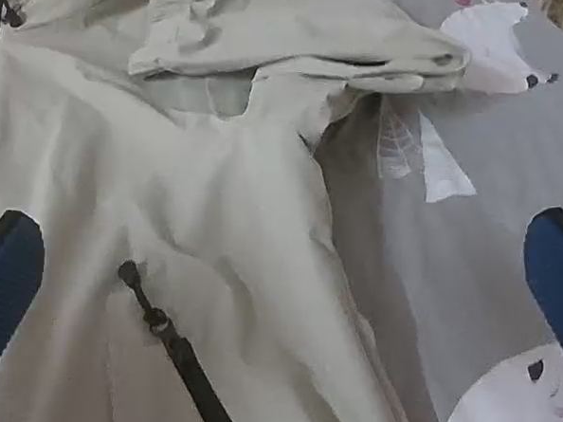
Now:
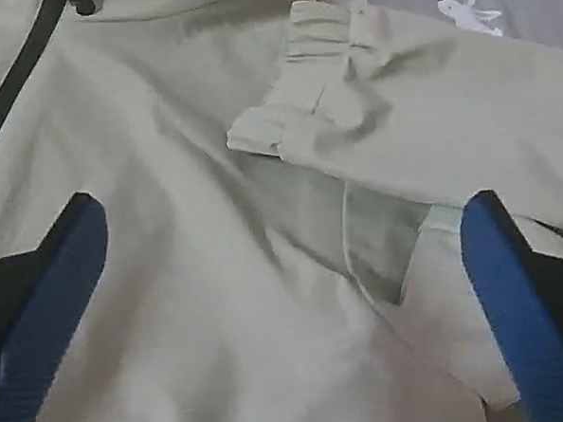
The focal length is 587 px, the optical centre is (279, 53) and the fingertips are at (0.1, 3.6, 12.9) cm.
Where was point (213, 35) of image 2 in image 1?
[103, 24]
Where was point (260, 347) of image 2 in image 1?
[175, 163]
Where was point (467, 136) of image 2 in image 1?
[269, 28]
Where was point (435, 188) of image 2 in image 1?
[254, 56]
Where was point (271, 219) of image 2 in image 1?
[163, 103]
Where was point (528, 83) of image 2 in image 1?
out of view
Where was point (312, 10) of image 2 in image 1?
out of view
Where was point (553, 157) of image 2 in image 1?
[321, 27]
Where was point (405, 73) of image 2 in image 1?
[226, 11]
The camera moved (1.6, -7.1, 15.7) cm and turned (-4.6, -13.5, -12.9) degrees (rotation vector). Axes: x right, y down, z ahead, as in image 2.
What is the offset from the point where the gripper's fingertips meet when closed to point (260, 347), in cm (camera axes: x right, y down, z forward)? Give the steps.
In image 1: (175, 163)
Lens distortion: too large to triangulate
Depth ≈ 18.6 cm
Right of the camera ≈ -0.7 cm
Down from the camera ≈ 10.2 cm
Offset = (right, down, depth) − fingertips = (-0.7, 10.2, 18.6) − (0.1, 3.6, 12.9) = (-0.8, 6.6, 5.7) cm
Is that point where the fingertips would close? no
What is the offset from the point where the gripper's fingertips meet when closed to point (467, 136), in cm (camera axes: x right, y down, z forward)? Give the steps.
In image 1: (269, 28)
Lens distortion: small
Without the rotation = (269, 28) rotated by (4.6, 13.5, 12.9) degrees = (420, -6)
Parallax in y = -6 − 136 = -142 px
Pixels from centre = -6 − 53 = -59 px
Depth = (focal length × move down − pixels from centre × move ahead) ÷ parallax = (587 × (-7.1) − (-59) × 15.7) ÷ (-142) = (-4167.7 − (-926.3)) ÷ (-142) = -3241.4 ÷ (-142) = 22.8 cm
Right of the camera ≈ 7.7 cm
Down from the camera ≈ 3.4 cm
Offset = (right, down, depth) − fingertips = (7.7, 3.4, 22.8) − (0.1, 3.6, 12.9) = (7.6, -0.2, 9.9) cm
Is that point where the fingertips would close? no
